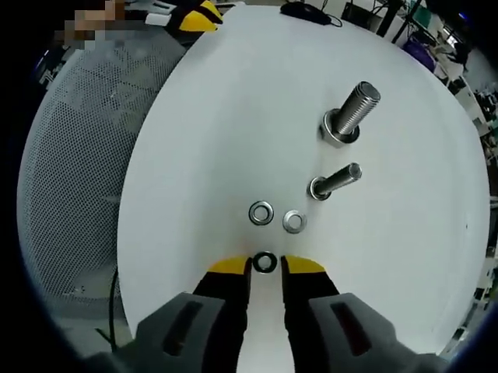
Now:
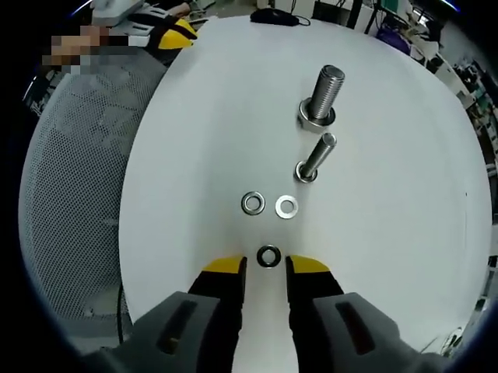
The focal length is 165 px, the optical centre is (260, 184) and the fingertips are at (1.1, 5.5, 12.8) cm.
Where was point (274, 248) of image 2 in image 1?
[270, 254]
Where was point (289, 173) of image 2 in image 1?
[302, 187]
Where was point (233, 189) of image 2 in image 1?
[242, 196]
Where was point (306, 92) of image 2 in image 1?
[333, 103]
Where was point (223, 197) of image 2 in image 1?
[231, 203]
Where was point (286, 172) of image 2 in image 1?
[300, 185]
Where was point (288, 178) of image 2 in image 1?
[300, 192]
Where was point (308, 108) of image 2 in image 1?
[333, 121]
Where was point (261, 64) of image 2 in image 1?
[287, 61]
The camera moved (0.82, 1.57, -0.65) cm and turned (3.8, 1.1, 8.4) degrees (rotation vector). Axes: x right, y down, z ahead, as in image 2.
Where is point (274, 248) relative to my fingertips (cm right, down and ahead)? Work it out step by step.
In image 1: (270, 254)
Lens distortion: too large to triangulate
Depth ≈ 12.7 cm
Right of the camera ≈ 1.2 cm
Down from the camera ≈ 5.2 cm
From the fingertips = (right, down, depth) - fingertips = (1.2, 5.2, 12.7) - (1.1, 5.5, 12.8) = (0.1, -0.3, -0.1) cm
Between the fingers? yes
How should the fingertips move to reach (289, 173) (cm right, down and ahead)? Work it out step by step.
In image 1: (302, 187)
Lens distortion: small
Without the rotation = (302, 187) rotated by (-3.8, -1.1, -8.4) degrees = (300, 192)
Disparity in y = 192 - 173 = 19 px
Pixels from centre = 192 - 184 = 8 px
Depth = (focal length × move down - pixels from centre × move ahead) / disparity = (165 × 1.57 - 8 × (-0.65)) / 19 = (259.05 - (-5.2)) / 19 = 264.25 / 19 = 13.9 cm
Right of the camera = (x - centre x) × depth / focal length = (289 - 260) × 13.9 / 165 = 2.4 cm
Down from the camera = (y - centre y) × depth / focal length = (173 - 184) × 13.9 / 165 = -0.9 cm
From the fingertips = (right, down, depth) - fingertips = (2.4, -0.9, 13.9) - (1.1, 5.5, 12.8) = (1.3, -6.4, 1.1) cm
Between the fingers? no
